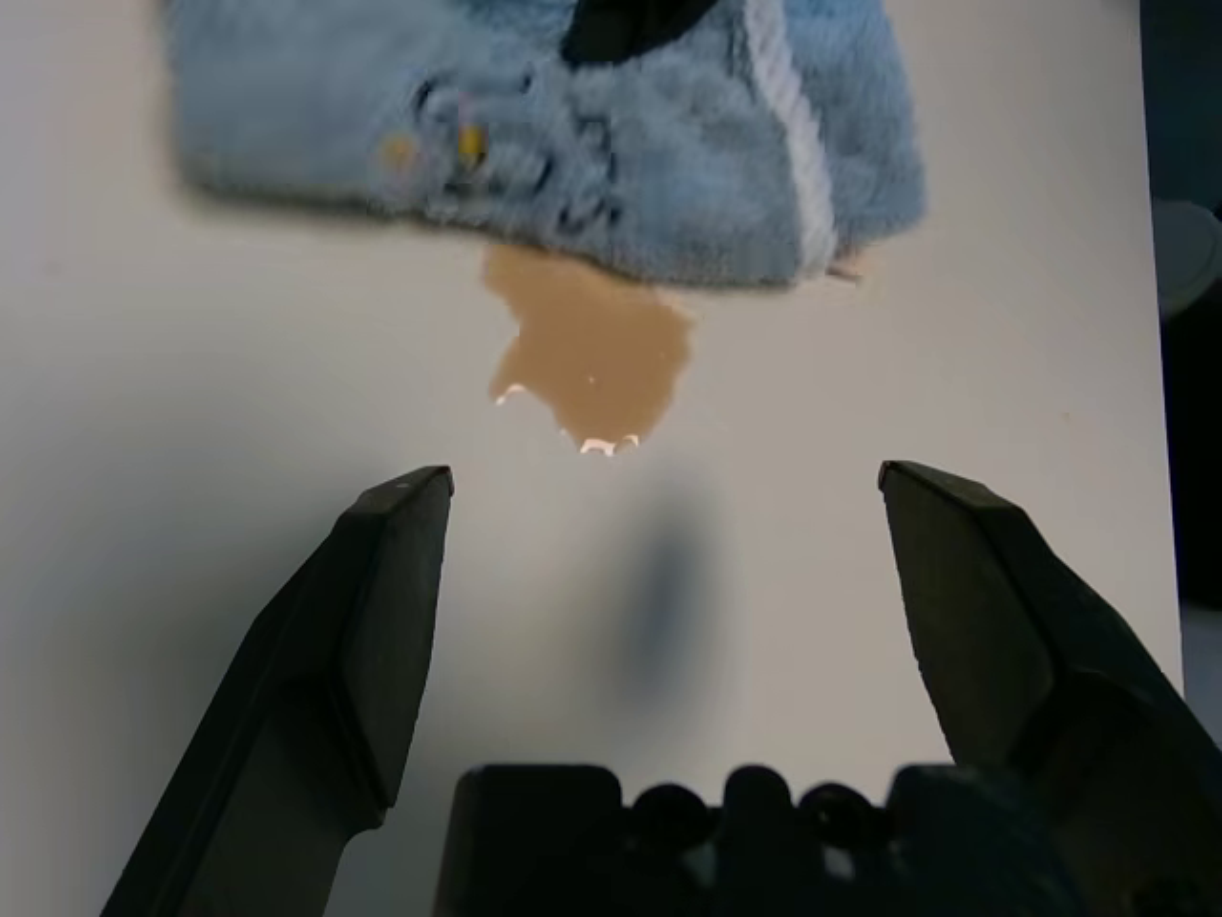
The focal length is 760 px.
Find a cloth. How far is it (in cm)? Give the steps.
Position in the image: (739, 153)
Edge pixels: (176, 142), (913, 142)
Span in pixels = 913 - 176 = 737 px
Physical span ≈ 17.7 cm
Depth = focal length × physical span / span in pixels = 760 × 17.7 / 737 = 18.3 cm
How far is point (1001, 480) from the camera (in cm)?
19.7
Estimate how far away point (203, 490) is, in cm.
14.2
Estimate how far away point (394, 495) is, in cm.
10.9
